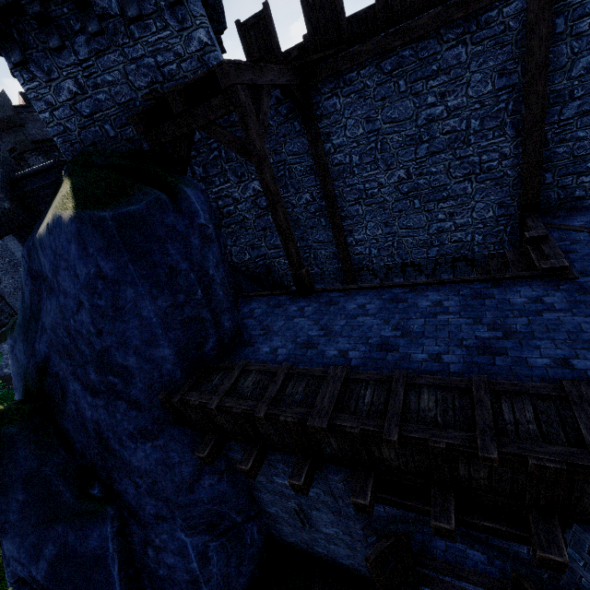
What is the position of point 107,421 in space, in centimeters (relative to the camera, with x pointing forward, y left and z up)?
(646, 411, -278)

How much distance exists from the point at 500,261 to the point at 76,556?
470 inches

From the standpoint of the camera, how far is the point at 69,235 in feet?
19.2

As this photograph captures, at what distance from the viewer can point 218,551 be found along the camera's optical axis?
6918 millimetres

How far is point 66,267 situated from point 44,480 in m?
5.01

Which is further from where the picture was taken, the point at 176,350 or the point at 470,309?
the point at 176,350

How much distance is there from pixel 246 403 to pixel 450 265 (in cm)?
766

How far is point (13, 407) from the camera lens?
7.22 m

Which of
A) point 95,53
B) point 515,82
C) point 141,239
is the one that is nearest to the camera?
point 141,239

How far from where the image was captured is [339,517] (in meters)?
5.76

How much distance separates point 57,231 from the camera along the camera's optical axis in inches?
241

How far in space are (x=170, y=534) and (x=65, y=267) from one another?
626 cm

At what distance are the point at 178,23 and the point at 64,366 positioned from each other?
866 centimetres

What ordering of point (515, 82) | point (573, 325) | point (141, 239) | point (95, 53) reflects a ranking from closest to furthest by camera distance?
point (573, 325), point (141, 239), point (515, 82), point (95, 53)

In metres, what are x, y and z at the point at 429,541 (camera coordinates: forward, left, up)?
(6.61, -3.01, -5.53)

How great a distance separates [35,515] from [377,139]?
1259 cm

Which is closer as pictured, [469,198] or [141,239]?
[141,239]

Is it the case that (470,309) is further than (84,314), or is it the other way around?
(84,314)

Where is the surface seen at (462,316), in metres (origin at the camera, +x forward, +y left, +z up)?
(5.18, -2.94, -0.38)

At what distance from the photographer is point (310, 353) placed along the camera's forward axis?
5605mm

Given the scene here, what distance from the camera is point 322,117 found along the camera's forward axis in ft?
27.7

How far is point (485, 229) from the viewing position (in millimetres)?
8344

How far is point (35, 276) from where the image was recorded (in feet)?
25.3
